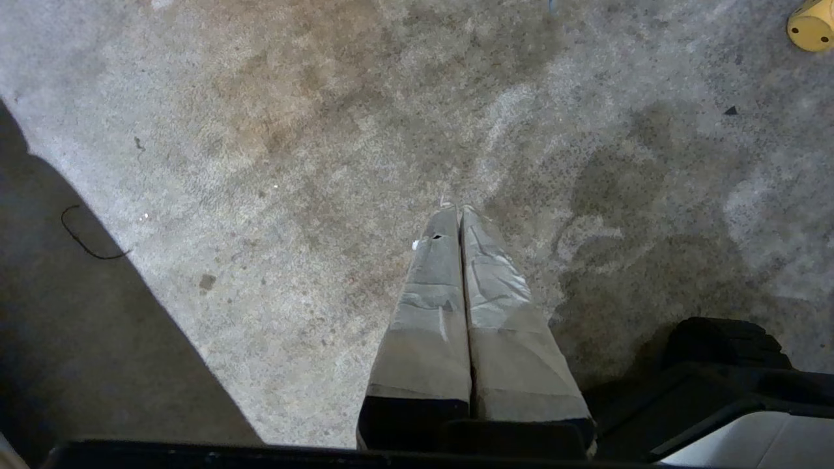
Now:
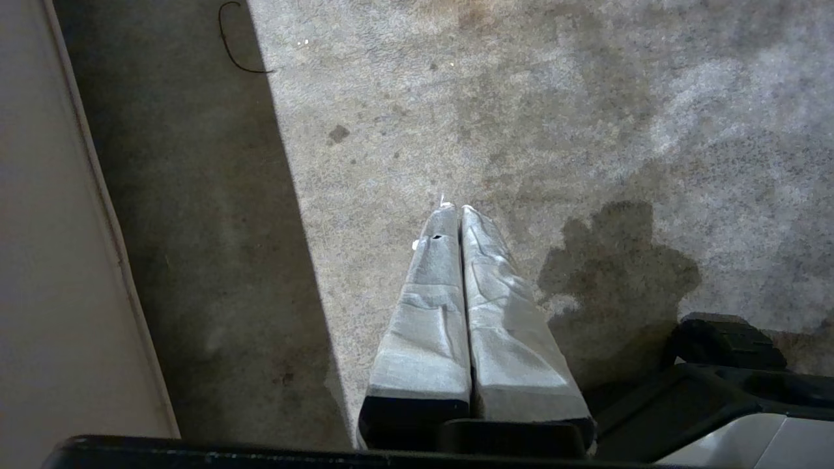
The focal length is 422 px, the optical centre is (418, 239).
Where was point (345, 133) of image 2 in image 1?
[212, 279]
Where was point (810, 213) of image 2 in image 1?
[659, 191]
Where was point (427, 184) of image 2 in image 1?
[300, 296]
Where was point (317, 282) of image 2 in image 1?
[243, 414]
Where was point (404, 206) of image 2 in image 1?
[289, 323]
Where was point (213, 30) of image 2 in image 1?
[66, 235]
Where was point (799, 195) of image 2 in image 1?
[642, 177]
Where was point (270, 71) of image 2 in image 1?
[127, 252]
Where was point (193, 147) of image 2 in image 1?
[92, 339]
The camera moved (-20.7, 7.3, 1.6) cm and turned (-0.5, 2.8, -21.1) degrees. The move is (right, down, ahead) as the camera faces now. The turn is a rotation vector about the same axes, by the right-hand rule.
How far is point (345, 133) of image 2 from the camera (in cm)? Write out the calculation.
Same point in image 1: (212, 279)
Lens distortion: small
Without the rotation = (212, 279) rotated by (0.5, -2.8, 21.1) degrees = (186, 194)
Shift in x = 186 - 345 = -159 px
Pixels from centre = 186 - 418 = -232 px
Depth = (focal length · move right - pixels from centre · move ahead) / shift = (422 · (-20.7) - (-232) · 1.6) / (-159) = (-8735.4 - (-371.2)) / (-159) = -8364.2 / (-159) = 52.6 cm
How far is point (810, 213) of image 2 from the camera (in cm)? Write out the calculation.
Same point in image 1: (659, 191)
Lens distortion: small
Without the rotation = (659, 191) rotated by (0.5, -2.8, 21.1) degrees = (635, 273)
Shift in x = 635 - 810 = -175 px
Pixels from centre = 635 - 418 = 217 px
Depth = (focal length · move right - pixels from centre · move ahead) / shift = (422 · (-20.7) - 217 · 1.6) / (-175) = (-8735.4 - 347.2) / (-175) = -9082.6 / (-175) = 51.9 cm
